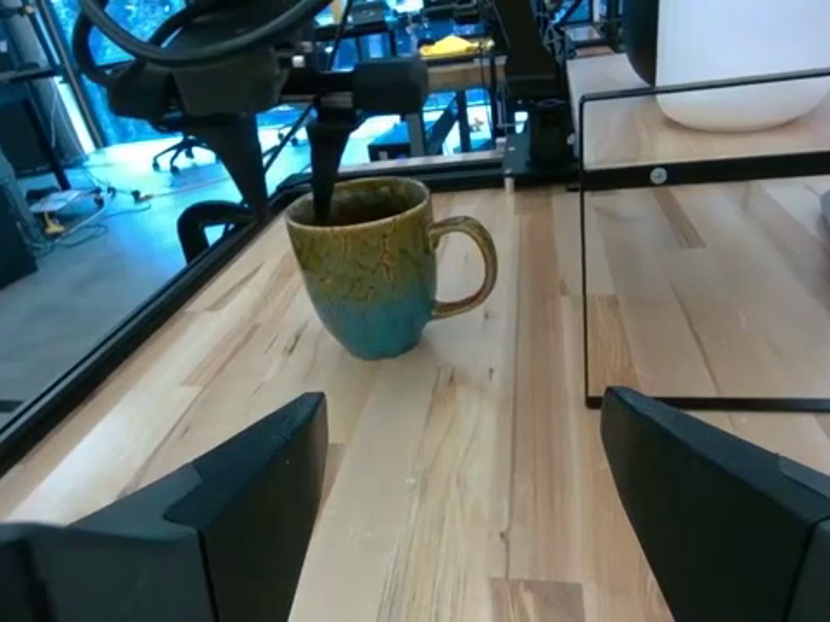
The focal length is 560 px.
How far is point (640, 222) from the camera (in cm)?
58.3
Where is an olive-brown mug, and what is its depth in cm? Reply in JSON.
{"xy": [369, 275], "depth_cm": 37.3}
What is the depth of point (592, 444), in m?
0.320
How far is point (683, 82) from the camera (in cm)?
29.8
